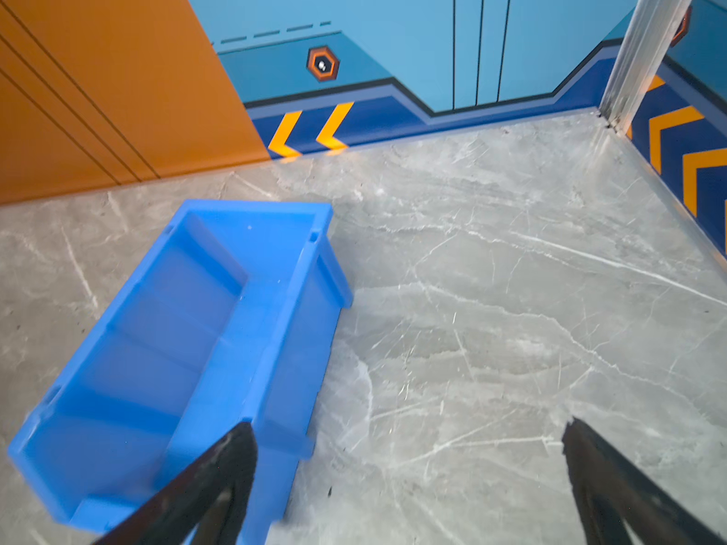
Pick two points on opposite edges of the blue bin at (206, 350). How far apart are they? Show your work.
Actual size ≈ 19.1 cm
Edge pixels: (111, 303), (312, 449)
Size in the image = √((312 - 111)² + (449 - 303)²) = 248 px
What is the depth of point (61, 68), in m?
0.417
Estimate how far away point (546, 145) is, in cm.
46.3
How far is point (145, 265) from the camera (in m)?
0.263
